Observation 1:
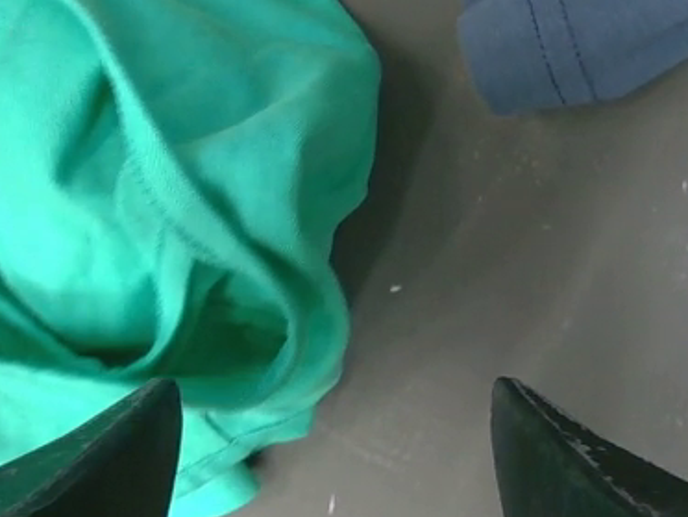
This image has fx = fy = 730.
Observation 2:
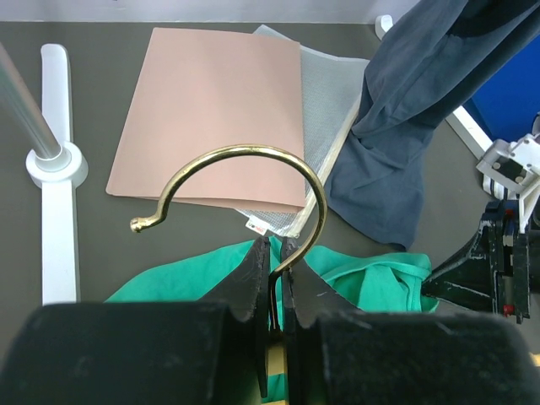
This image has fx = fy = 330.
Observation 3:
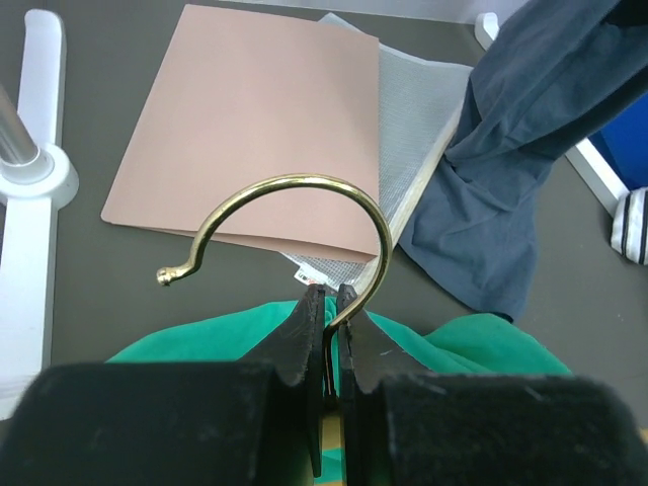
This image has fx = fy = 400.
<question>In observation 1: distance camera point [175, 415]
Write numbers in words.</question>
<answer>fourteen centimetres</answer>
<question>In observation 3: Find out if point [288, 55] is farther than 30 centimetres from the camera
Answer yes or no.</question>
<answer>yes</answer>
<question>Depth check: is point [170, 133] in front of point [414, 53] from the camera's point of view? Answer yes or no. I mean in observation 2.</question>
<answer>no</answer>
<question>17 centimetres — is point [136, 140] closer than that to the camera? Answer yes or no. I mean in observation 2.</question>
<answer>no</answer>
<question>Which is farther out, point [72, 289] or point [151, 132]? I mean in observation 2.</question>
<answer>point [151, 132]</answer>
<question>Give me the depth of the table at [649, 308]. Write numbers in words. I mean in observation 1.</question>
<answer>eighteen centimetres</answer>
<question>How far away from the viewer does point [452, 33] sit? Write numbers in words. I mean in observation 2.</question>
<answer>thirty centimetres</answer>
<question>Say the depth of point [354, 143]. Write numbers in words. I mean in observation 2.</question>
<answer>forty-five centimetres</answer>
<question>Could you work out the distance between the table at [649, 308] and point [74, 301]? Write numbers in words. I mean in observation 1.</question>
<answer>fourteen centimetres</answer>
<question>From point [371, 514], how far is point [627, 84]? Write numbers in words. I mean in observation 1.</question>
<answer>fourteen centimetres</answer>
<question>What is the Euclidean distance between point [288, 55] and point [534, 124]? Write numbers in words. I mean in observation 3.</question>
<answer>twenty-eight centimetres</answer>
